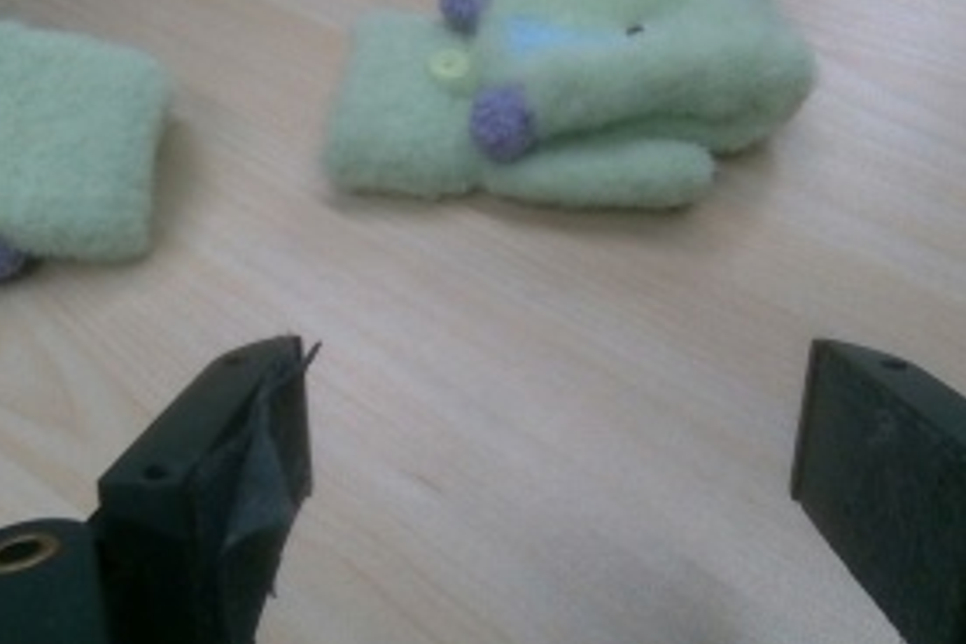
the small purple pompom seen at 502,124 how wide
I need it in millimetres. 14 mm
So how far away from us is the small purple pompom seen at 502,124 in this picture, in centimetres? 17.0 cm
